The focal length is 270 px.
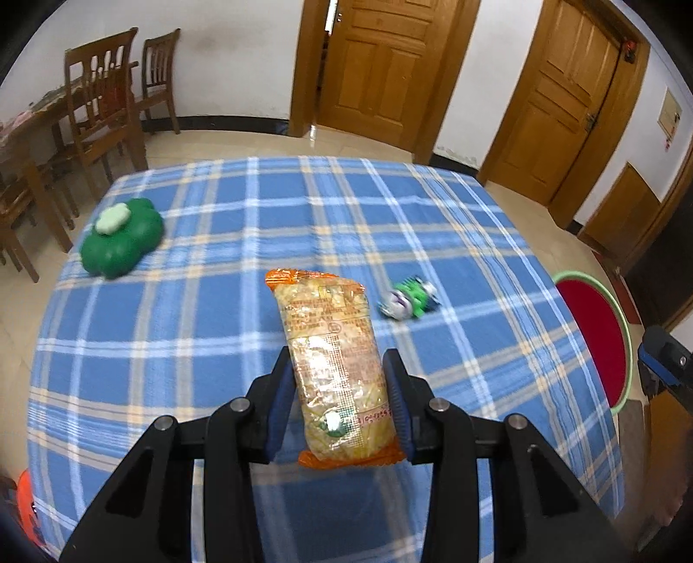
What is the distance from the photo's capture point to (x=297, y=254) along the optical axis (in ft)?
0.71

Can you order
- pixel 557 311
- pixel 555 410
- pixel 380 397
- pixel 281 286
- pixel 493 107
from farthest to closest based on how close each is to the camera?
pixel 493 107
pixel 557 311
pixel 555 410
pixel 281 286
pixel 380 397

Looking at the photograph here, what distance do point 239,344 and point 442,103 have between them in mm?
1719

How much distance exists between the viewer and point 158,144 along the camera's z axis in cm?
145.7

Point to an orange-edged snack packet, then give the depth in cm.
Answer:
(331, 347), 11.2 cm

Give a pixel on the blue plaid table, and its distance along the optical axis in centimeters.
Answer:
(217, 329), 16.6 centimeters

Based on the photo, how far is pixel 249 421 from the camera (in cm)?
7.3

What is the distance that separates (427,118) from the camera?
1.43 m

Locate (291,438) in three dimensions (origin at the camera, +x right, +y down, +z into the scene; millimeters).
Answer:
(-30, 87, 133)

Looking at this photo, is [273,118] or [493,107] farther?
[273,118]

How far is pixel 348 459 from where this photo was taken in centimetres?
9.1

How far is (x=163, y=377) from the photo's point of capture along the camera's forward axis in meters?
0.14

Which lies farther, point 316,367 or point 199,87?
point 199,87

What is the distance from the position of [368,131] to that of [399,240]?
6.139 ft

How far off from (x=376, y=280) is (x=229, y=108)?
2.01 metres

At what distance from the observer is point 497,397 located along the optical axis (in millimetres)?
163

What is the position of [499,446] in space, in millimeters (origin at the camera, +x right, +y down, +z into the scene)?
(48, 49, 60)

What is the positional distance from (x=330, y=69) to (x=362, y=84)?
0.27 metres

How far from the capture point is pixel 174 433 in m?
0.06
